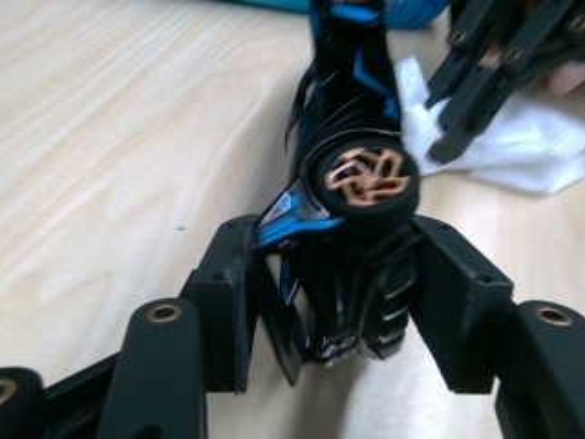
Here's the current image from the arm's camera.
Operator: What's the distance from my viewpoint to the copper-rimmed wheel near (x=364, y=176) in cm?
Robot: 8.9
Operator: How far does the camera sit from the spot at pixel (x=222, y=70) in cm?
Robot: 20.7
Operator: Need depth of the spot at pixel (x=46, y=143) from the camera. (Unit: cm)
Robot: 16.6
Operator: I need to know: is the spot at pixel (x=209, y=256) nearer the camera than the spot at pixel (x=202, y=59) is?
Robot: Yes
Operator: quick check: the spot at pixel (x=139, y=57) or the spot at pixel (x=459, y=205) closer to cam?
Robot: spot at pixel (x=459, y=205)
Operator: Please report the distance between the lens and the spot at pixel (x=536, y=24). (Unit: cm)
Robot: 14.6
